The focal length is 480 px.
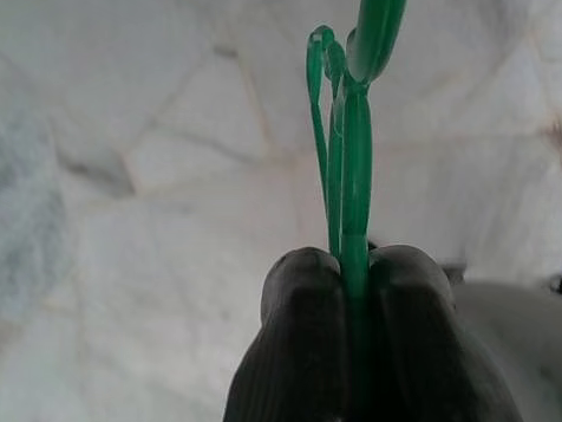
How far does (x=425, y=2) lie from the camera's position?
25.17 inches

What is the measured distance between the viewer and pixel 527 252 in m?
0.61

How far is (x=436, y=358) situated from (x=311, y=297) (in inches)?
0.80

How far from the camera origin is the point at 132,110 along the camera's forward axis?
26.77 inches

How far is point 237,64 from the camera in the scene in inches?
26.12

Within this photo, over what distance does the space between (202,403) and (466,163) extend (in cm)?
49.1

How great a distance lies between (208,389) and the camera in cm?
66.9

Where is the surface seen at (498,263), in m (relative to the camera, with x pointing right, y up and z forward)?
(0.288, -0.069, 0.610)

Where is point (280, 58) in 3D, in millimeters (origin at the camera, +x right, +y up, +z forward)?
(1, 203, 656)

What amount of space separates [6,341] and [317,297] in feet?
2.56

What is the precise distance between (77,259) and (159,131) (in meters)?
0.21

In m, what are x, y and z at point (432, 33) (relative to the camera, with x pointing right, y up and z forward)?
(0.202, 0.235, 0.636)

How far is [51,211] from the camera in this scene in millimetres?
699

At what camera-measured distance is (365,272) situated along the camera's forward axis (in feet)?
0.27

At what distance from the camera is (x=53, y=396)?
0.71m

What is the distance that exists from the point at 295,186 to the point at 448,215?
20.6 cm

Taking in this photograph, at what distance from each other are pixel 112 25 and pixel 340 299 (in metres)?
0.71

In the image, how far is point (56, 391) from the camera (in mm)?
705

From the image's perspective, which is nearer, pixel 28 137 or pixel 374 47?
pixel 374 47
